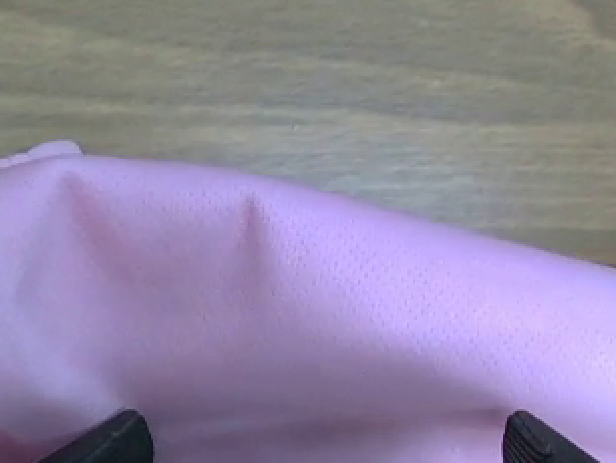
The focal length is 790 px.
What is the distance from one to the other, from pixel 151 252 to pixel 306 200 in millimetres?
27

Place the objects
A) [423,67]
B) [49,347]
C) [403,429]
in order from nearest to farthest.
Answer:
[49,347] → [403,429] → [423,67]

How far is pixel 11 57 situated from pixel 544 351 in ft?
0.369

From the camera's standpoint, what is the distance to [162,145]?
0.162m

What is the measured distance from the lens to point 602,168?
205mm

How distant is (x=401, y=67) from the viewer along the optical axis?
0.183 meters

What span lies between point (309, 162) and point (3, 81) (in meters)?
0.062

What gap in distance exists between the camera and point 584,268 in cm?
15.5

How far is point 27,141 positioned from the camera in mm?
153

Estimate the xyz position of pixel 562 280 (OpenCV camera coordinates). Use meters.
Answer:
(0.049, 0.009, 0.149)

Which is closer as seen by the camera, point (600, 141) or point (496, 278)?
point (496, 278)

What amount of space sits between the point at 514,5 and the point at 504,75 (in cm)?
1.7

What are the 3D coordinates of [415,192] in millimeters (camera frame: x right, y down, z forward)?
(25, -9, 184)

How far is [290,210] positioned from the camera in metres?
0.134

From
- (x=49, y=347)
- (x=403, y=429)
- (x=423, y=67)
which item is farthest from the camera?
(x=423, y=67)

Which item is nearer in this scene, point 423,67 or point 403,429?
point 403,429

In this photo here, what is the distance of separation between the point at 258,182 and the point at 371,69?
0.187 feet

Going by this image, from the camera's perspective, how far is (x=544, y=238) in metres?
0.198

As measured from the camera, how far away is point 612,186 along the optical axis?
207mm

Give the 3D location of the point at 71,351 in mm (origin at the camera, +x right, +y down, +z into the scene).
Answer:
(-39, 20, 131)

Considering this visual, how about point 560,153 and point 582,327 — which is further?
point 560,153

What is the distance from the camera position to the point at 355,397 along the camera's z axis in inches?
5.66

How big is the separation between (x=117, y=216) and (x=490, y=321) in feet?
0.220
